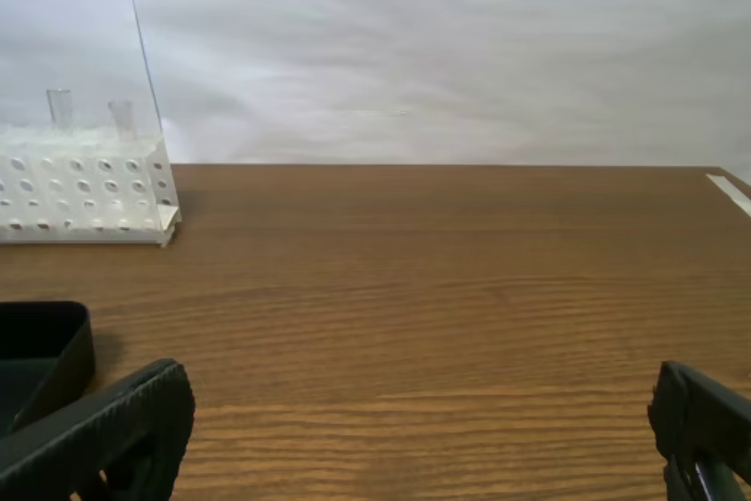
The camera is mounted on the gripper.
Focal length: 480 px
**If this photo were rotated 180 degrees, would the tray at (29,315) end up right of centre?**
yes

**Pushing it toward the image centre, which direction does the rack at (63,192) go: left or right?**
right

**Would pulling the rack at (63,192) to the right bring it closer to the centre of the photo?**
yes

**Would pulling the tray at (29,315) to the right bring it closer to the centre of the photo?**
yes

